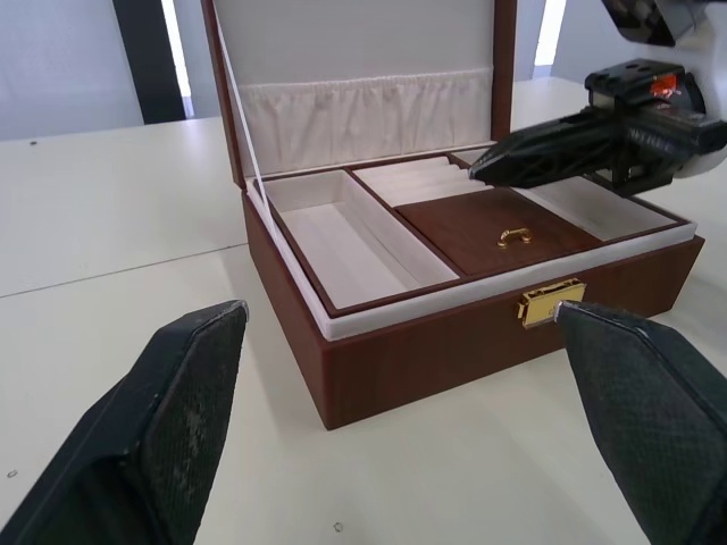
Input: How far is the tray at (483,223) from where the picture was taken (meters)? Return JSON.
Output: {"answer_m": 0.240}
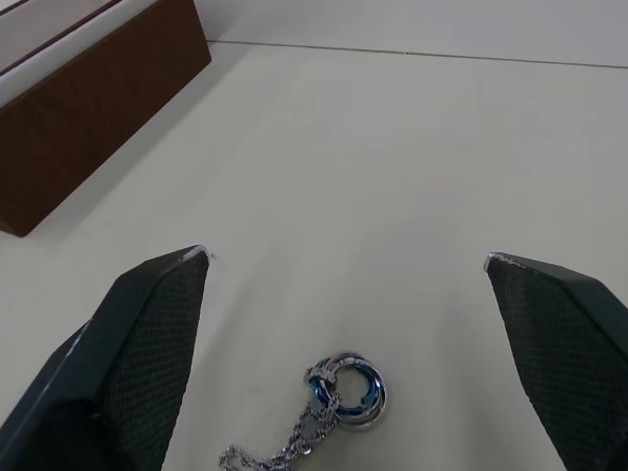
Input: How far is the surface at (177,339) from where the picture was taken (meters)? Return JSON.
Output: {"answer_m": 0.080}
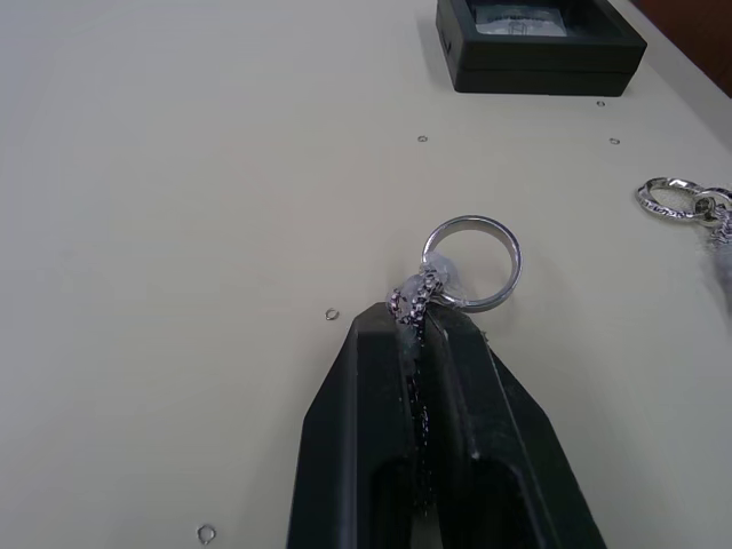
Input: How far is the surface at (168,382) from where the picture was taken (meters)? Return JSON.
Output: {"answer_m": 0.093}
